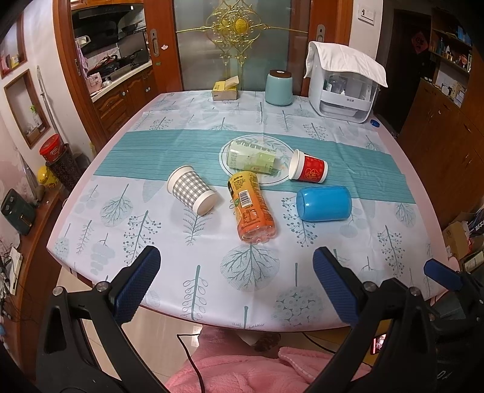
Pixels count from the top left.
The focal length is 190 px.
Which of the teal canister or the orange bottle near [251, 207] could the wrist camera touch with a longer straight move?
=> the teal canister
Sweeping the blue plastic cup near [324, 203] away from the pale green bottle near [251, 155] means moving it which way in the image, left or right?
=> right
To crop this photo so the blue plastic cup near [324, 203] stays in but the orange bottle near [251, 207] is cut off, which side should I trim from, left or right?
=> left
